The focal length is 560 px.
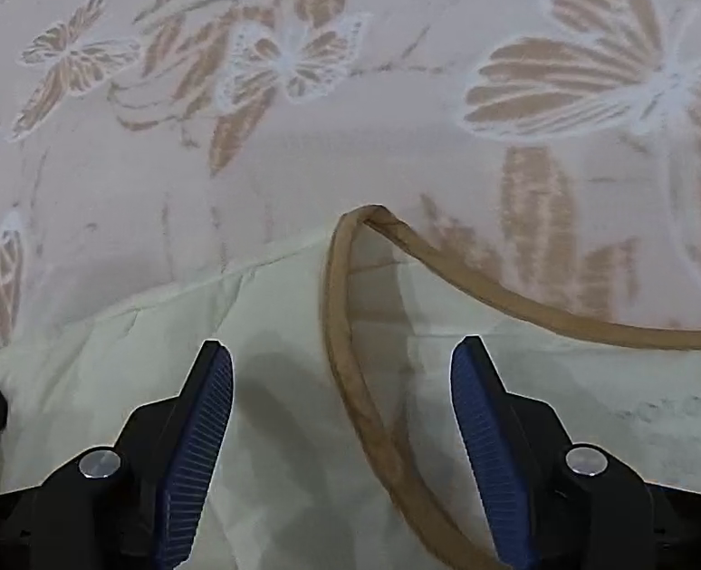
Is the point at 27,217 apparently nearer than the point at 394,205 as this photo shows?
No

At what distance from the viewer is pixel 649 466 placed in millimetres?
121

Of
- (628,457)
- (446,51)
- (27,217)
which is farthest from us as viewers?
(27,217)

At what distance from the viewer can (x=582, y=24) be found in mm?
184

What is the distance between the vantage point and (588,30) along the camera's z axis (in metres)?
0.182

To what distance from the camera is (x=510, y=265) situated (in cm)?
15.6

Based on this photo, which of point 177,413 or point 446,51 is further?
point 446,51

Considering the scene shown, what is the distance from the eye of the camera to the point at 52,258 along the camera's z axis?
214 millimetres

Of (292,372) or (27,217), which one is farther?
(27,217)

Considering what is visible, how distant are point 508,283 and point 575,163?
45mm

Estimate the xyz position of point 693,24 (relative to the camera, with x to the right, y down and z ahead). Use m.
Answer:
(0.132, -0.095, 0.168)

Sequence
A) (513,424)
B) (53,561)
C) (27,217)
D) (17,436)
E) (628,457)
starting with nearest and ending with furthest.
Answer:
1. (53,561)
2. (513,424)
3. (628,457)
4. (17,436)
5. (27,217)

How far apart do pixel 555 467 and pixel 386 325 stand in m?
0.082

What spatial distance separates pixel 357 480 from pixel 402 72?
146mm

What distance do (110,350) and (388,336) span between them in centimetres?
8.6

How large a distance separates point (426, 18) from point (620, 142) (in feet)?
0.321

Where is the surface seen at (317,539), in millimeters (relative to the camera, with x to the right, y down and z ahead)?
(-8, 61, 124)

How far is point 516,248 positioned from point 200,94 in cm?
15.3

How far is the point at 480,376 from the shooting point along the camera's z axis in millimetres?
106

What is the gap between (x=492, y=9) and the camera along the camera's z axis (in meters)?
0.201

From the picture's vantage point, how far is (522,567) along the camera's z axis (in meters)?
0.070

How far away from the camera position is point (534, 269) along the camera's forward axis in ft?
0.503

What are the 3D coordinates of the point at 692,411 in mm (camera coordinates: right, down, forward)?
(87, 35, 122)
